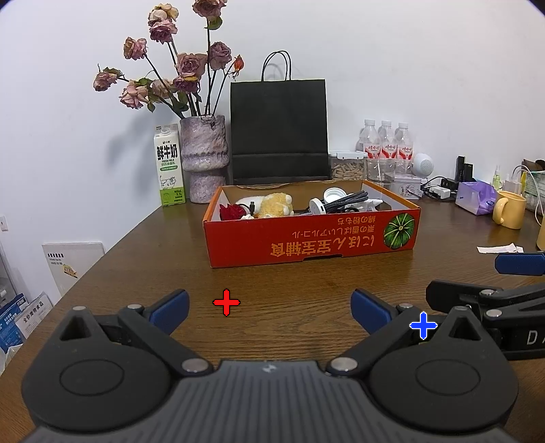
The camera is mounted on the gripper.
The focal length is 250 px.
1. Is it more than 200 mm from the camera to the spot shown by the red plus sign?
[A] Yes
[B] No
A
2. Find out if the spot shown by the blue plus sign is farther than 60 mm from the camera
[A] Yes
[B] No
A
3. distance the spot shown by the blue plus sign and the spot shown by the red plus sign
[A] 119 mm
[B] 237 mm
B
